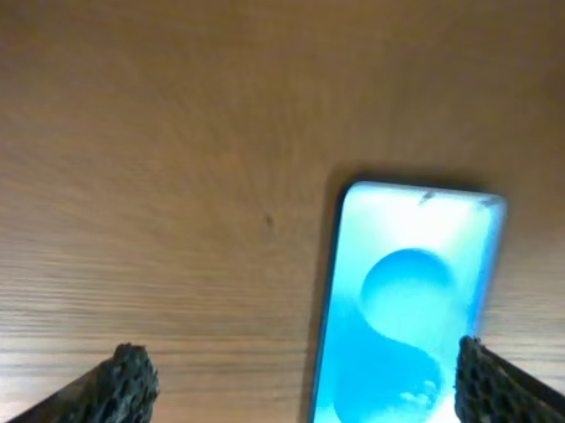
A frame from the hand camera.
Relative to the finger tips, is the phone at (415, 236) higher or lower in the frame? Higher.
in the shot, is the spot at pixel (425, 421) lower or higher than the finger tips Lower.
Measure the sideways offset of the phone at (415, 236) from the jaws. 4.9 centimeters right.
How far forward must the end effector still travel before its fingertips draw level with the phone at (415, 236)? 9.0 centimeters.
